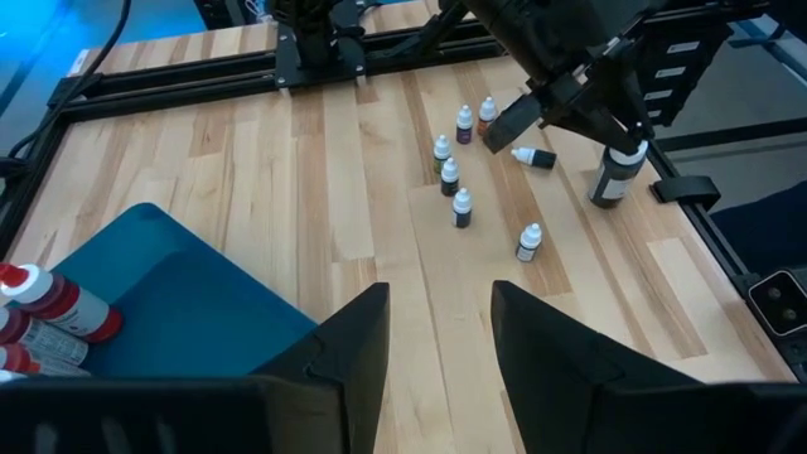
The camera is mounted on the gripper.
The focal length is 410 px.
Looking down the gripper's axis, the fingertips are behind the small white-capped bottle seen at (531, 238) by 10 in.
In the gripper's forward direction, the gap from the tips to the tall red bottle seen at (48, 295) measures 7 in.
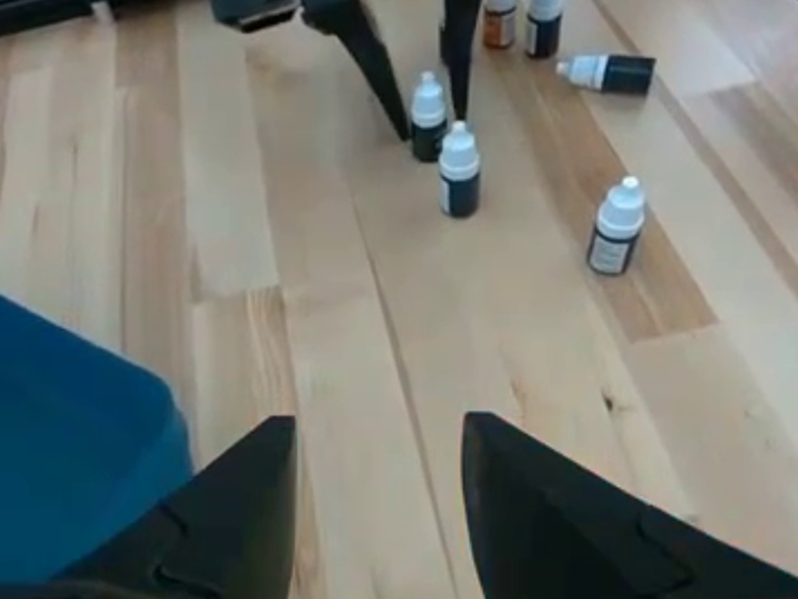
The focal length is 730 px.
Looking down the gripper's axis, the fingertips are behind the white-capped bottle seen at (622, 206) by 8 in.
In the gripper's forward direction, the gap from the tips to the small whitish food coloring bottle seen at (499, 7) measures 14 in.
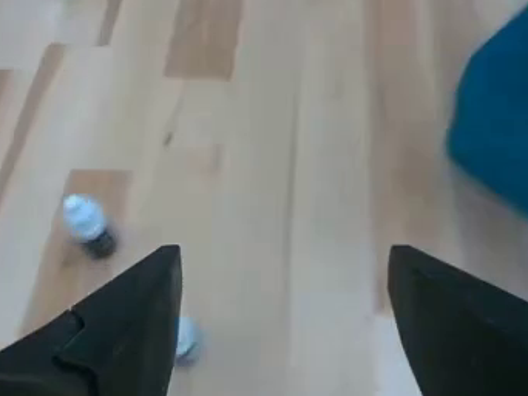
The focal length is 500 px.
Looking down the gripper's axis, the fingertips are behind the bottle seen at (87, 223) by 5 in.
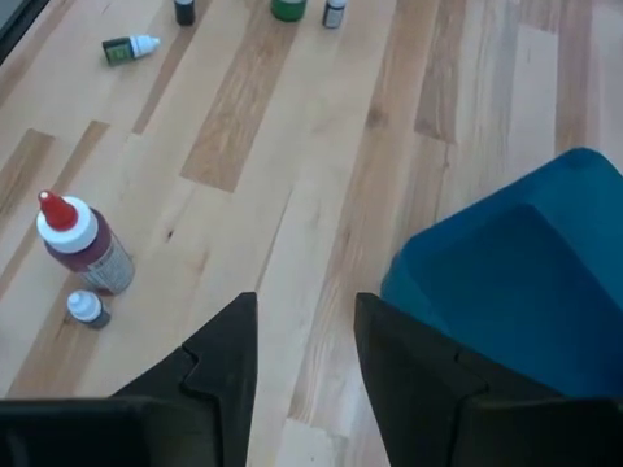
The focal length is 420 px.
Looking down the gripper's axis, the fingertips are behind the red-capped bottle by 4 in.
